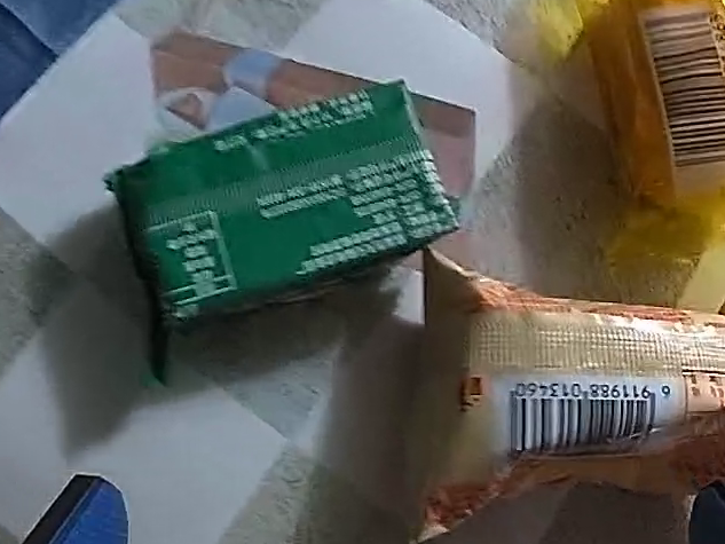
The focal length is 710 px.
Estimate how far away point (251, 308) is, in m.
0.17
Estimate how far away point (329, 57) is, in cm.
18.5
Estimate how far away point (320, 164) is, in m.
0.15
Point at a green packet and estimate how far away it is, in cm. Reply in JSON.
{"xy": [264, 210], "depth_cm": 14.7}
